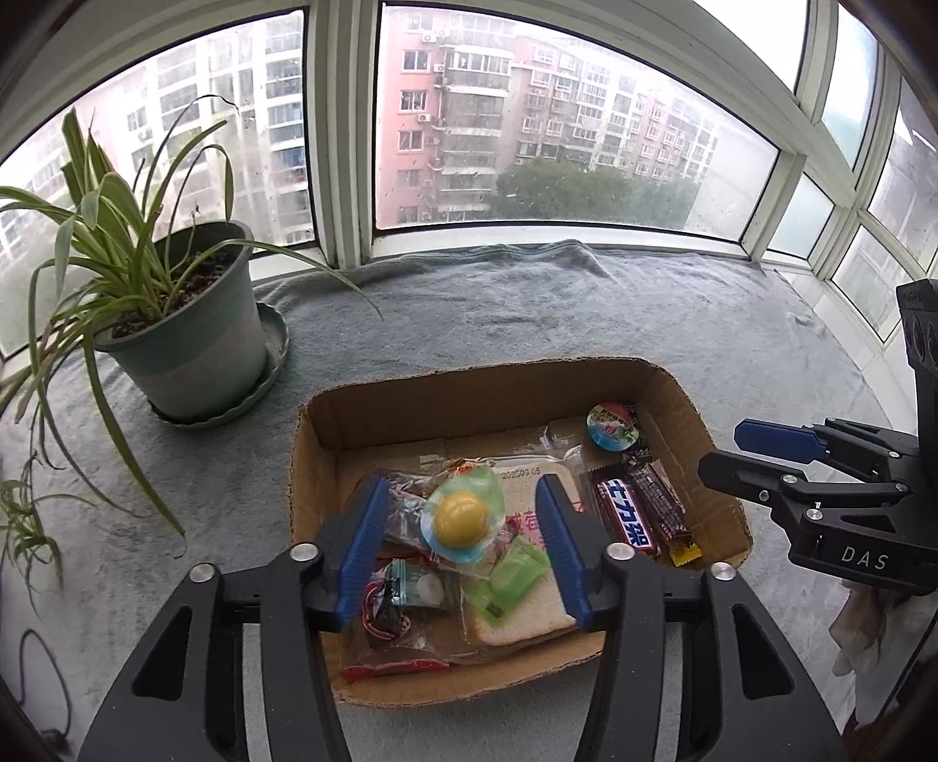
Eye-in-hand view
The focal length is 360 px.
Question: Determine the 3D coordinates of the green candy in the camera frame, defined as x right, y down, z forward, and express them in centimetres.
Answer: (2.8, 9.5, 16.8)

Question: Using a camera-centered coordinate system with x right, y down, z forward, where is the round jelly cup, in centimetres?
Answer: (11.1, 2.8, 25.1)

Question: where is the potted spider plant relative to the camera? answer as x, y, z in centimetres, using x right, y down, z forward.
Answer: (-17.1, -3.4, 17.7)

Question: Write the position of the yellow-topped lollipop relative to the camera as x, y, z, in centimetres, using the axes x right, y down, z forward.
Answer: (0.1, 6.2, 16.3)

